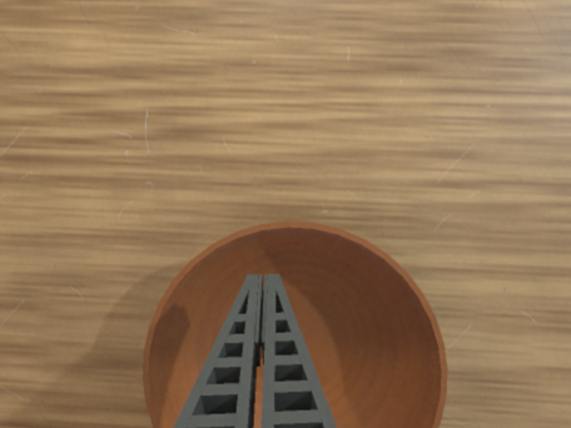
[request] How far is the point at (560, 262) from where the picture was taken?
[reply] 223 millimeters
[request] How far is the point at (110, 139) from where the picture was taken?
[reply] 239 millimeters
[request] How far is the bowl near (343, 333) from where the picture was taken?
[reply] 231 millimeters
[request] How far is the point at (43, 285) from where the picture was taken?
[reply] 248 millimeters
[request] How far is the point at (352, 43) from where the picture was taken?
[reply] 224 millimeters
